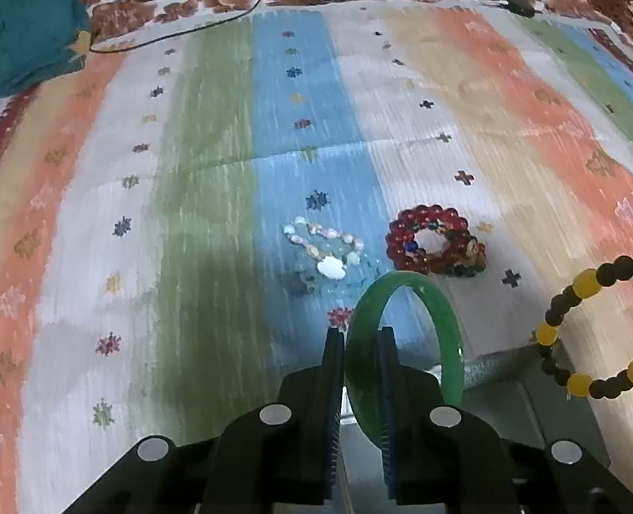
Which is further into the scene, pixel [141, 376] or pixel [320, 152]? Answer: Pixel [320, 152].
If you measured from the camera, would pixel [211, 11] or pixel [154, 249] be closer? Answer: Pixel [154, 249].
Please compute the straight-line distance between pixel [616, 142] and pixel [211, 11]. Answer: Around 71.5 cm.
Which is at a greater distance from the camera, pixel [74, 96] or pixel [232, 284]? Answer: Pixel [74, 96].
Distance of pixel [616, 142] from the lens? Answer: Around 39.5 cm.
